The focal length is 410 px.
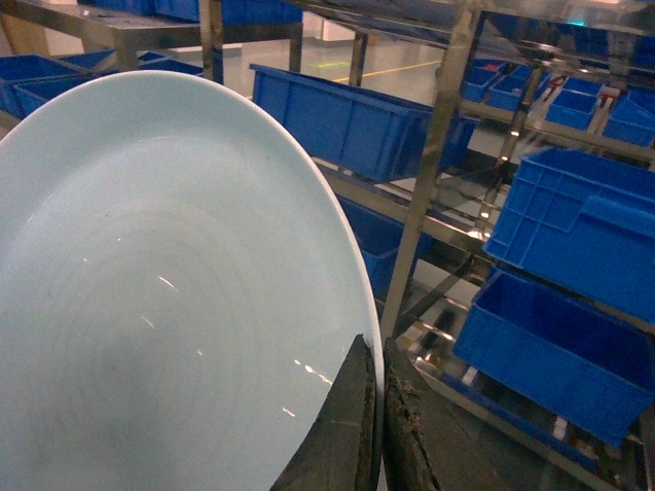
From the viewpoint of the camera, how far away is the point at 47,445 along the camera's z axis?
13.1 centimetres

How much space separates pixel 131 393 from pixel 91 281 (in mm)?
41

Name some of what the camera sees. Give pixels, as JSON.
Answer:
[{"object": "blue tray", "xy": [377, 234]}]

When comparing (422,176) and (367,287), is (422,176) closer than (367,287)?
No

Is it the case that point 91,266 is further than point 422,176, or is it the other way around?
point 422,176

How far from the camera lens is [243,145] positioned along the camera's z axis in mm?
123

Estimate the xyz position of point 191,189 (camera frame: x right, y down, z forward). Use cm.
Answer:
(-4.4, -1.8, 13.4)

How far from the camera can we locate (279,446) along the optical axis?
10.6 cm

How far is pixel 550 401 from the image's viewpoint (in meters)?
0.990

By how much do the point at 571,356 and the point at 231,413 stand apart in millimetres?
1035

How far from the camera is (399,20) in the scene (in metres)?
1.006

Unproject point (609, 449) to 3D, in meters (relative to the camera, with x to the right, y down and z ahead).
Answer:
(0.689, 0.499, 0.981)

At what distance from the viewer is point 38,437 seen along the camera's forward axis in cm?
13.2

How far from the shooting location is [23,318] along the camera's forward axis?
0.142m

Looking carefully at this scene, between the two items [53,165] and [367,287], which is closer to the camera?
[367,287]

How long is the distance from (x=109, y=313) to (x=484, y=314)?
1.016 m

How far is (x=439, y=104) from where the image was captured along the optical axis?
2.478 ft

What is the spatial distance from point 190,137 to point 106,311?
0.212ft
